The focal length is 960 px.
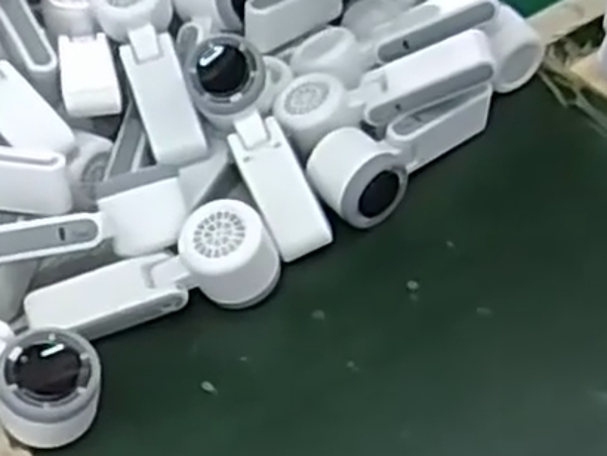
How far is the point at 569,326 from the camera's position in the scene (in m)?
0.62

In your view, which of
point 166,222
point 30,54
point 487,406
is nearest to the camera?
point 487,406

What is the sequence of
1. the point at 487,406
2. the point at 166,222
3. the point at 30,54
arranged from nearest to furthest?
the point at 487,406
the point at 166,222
the point at 30,54

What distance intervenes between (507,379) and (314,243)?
0.17 metres

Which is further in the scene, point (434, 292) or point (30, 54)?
point (30, 54)

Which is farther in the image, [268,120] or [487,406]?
[268,120]

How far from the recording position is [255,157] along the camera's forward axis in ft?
2.27

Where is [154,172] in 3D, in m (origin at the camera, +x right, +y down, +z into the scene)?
(-0.101, -0.037, 0.671)

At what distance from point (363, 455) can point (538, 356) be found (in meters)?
0.13

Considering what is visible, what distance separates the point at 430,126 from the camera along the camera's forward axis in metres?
0.71

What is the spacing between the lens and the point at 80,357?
1.870 ft

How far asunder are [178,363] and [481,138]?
0.988 ft

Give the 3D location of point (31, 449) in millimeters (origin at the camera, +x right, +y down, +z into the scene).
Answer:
(-164, 134, 586)

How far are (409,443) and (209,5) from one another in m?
0.38

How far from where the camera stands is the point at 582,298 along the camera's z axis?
0.64 m

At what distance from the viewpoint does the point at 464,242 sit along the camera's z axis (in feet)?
2.25

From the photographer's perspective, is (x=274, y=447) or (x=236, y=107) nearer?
(x=274, y=447)

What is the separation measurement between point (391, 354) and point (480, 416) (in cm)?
7.4

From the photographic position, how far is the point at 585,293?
64.3cm

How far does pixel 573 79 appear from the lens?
31.63 inches

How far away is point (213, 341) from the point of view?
0.64 meters

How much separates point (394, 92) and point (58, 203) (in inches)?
9.84

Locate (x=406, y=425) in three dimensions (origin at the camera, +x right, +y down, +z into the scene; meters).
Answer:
(0.063, 0.121, 0.582)
